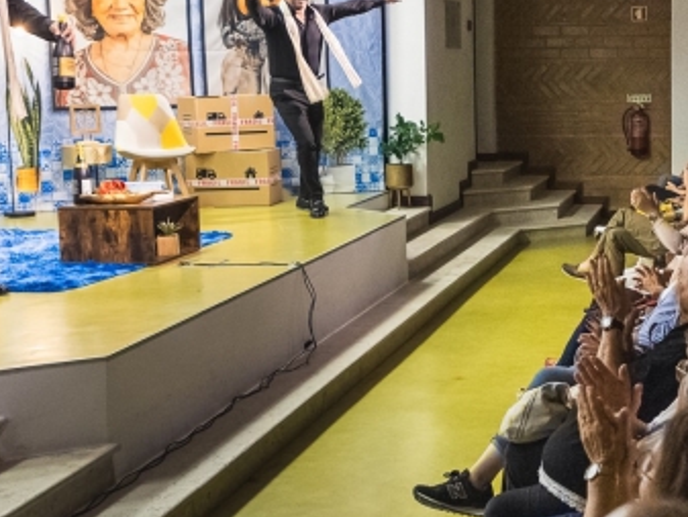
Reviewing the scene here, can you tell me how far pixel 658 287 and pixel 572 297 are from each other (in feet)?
14.2

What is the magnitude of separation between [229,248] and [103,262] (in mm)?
720

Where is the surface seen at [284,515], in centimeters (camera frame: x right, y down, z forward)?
(-21, 93, 458)

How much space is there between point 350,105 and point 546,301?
263 cm

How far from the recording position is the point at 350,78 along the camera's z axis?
10.1 metres

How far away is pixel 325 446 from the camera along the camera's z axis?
5.40 m

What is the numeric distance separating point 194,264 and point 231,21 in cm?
418

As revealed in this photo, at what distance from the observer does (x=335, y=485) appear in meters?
4.89

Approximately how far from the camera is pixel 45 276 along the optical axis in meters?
6.75

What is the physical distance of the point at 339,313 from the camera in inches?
283

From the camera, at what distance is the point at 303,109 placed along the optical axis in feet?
29.8

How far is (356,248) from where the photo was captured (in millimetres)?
7544

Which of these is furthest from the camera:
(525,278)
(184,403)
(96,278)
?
(525,278)

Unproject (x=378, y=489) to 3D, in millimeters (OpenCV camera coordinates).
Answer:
(134, 880, 4794)

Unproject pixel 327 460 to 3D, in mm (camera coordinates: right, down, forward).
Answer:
(-62, 831, 5202)

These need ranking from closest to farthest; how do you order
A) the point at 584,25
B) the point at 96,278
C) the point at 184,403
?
the point at 184,403, the point at 96,278, the point at 584,25

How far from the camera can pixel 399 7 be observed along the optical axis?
35.4ft

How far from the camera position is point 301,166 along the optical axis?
9.18 metres

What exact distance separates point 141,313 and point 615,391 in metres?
3.52

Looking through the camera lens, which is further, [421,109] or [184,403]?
[421,109]

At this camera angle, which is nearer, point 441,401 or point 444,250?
point 441,401

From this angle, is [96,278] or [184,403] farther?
[96,278]

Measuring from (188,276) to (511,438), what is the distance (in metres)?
3.19
